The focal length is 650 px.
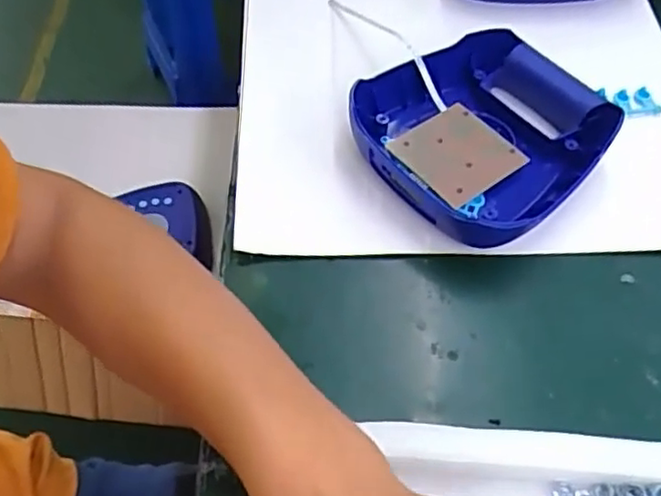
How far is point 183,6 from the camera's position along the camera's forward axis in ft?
4.408

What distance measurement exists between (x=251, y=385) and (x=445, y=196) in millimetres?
222

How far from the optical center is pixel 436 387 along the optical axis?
16.07 inches

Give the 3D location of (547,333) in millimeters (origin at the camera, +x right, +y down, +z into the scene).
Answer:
(145, 57, 432)

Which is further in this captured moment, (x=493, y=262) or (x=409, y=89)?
(x=409, y=89)

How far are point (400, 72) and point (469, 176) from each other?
10.8 cm

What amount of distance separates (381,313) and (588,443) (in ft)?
0.488

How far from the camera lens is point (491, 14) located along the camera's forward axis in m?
0.636

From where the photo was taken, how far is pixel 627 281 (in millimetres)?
456

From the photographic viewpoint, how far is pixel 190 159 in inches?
42.47

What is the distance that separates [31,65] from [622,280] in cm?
173.5

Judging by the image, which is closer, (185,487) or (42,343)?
(185,487)

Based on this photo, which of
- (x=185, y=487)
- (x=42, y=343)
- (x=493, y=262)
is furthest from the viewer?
(x=42, y=343)

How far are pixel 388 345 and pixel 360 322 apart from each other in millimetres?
24

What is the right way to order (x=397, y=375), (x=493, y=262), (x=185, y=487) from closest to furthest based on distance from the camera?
1. (x=397, y=375)
2. (x=493, y=262)
3. (x=185, y=487)

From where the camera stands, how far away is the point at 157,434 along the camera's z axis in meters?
0.921

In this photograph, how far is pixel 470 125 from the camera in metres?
0.501

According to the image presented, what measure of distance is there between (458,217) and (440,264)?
1.52 inches

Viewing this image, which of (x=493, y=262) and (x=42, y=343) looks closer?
(x=493, y=262)

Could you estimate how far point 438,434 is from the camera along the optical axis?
1.157 ft

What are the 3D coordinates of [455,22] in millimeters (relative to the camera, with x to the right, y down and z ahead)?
(125, -224, 653)

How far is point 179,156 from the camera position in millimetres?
1084

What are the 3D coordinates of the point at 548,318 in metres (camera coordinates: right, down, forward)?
(0.148, 0.048, 0.438)
